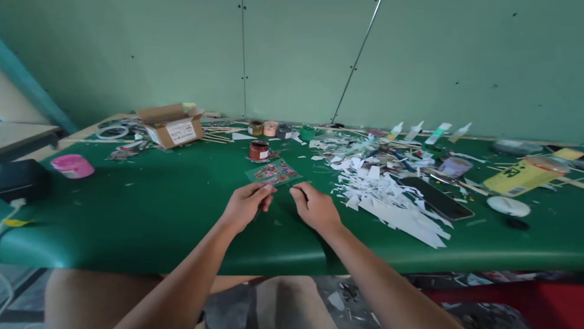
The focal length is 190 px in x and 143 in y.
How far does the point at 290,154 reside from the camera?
59.1 cm

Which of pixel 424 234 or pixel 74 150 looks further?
pixel 74 150

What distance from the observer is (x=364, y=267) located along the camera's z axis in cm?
28.2

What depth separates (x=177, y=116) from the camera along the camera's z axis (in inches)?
21.87

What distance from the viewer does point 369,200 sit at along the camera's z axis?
0.455 meters

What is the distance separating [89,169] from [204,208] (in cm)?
30.5

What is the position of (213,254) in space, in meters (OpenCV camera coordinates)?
(-0.110, 0.166, 0.250)

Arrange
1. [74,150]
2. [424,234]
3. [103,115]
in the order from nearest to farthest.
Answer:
[424,234] < [74,150] < [103,115]

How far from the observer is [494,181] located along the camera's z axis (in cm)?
53.9

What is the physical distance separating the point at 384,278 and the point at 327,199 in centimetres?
15.4

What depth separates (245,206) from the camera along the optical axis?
1.027ft

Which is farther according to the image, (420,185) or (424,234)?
(420,185)

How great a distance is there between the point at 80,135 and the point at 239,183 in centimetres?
57.6

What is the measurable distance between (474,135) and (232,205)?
45.71 inches

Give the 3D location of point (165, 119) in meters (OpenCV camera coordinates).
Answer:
(-0.384, -0.180, 0.541)

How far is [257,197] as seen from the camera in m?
0.329

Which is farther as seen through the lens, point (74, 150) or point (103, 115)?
point (103, 115)

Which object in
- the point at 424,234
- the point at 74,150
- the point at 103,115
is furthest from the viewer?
the point at 103,115

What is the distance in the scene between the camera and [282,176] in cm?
48.9

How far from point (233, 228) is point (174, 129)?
416 millimetres

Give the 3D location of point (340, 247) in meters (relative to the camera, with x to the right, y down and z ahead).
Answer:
(0.074, 0.174, 0.305)

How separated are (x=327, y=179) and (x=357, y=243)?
0.224 meters

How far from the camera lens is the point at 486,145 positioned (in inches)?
34.20
